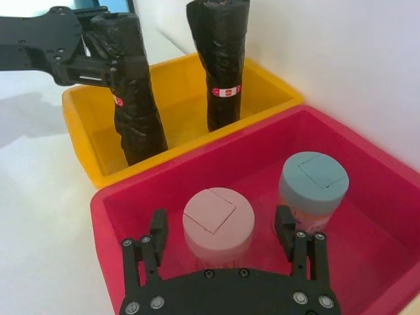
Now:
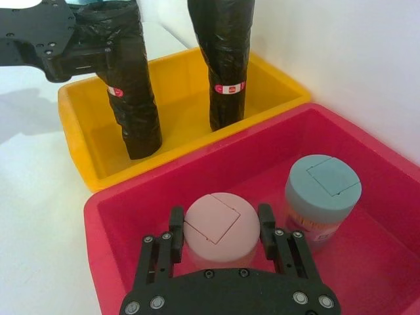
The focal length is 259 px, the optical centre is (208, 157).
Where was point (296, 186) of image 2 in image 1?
[289, 180]
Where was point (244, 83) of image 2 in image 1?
[240, 86]
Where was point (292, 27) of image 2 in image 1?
[284, 33]
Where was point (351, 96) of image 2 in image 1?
[340, 98]
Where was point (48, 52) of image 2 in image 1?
[58, 58]
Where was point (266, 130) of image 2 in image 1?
[261, 130]
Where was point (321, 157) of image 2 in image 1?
[312, 153]
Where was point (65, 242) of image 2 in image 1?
[70, 238]
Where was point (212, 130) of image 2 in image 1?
[210, 130]
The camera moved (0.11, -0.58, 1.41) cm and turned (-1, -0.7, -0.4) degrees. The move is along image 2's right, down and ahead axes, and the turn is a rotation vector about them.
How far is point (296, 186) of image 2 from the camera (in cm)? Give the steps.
In image 1: (289, 180)
Lens distortion: small
Corrected for the turn = (289, 180) rotated by (1, 0.7, 0.4) degrees = (292, 176)
Disparity in y = 176 - 186 = -10 px
Pixels from centre = 176 - 157 = 19 px
Depth = (focal length * move down - pixels from centre * move ahead) / disparity = (259 * (-0.58) - 19 * 1.41) / (-10) = (-150.22 - 26.79) / (-10) = -177.01 / (-10) = 17.7 cm
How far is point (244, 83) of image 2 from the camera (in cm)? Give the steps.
In image 1: (240, 86)
Lens distortion: small
Corrected for the turn = (240, 86) rotated by (1, 0.7, 0.4) degrees = (244, 81)
Disparity in y = 81 - 83 = -2 px, too small to triangulate
Depth by eye: about 28.2 cm
